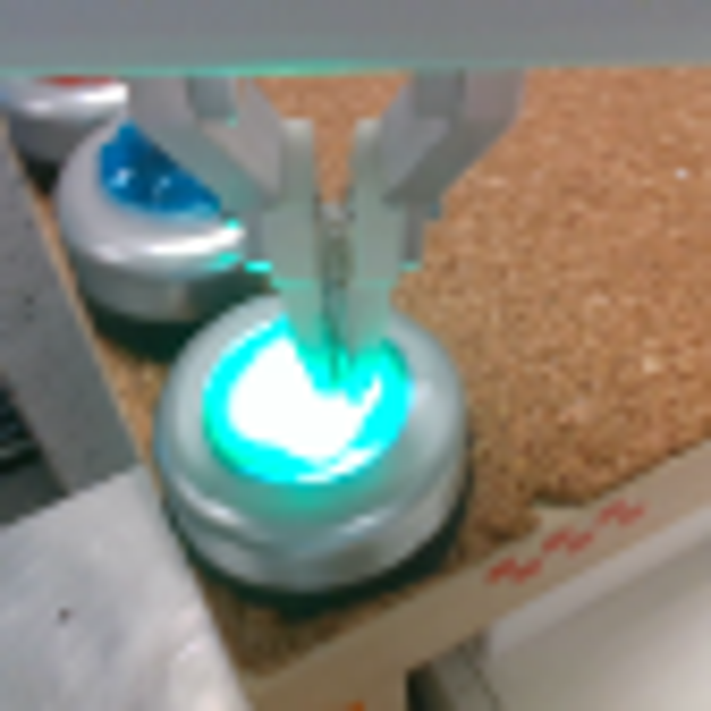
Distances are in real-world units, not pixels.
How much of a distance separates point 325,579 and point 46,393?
3.973 ft

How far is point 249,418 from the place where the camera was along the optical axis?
0.600 feet

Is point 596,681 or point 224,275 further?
point 596,681

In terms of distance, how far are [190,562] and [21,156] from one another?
15.7 cm

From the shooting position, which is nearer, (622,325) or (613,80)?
(622,325)

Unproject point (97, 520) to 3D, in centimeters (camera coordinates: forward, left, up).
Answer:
(69.6, 20.7, -12.8)

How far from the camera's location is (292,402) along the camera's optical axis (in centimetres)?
18.4

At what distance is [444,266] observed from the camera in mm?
258

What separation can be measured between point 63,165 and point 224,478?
0.146 metres

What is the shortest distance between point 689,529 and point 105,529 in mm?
505

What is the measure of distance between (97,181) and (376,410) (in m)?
0.100

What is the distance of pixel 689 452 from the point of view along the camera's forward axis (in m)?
0.216

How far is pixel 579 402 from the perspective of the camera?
22.4 cm

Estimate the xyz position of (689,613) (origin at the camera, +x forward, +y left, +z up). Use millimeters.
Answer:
(295, -107, -84)

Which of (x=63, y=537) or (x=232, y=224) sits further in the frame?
(x=63, y=537)

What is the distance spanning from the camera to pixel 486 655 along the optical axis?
28.8cm

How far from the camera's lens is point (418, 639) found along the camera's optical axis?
0.699 feet

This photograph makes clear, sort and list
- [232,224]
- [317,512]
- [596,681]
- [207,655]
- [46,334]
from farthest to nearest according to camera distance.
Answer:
1. [46,334]
2. [207,655]
3. [596,681]
4. [232,224]
5. [317,512]

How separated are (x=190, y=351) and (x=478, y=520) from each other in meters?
0.076

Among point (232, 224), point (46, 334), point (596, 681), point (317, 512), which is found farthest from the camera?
point (46, 334)

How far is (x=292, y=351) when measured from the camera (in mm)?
191

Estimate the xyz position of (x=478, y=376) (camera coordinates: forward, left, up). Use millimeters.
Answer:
(231, -30, -5)

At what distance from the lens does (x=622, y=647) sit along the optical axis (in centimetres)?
28.8
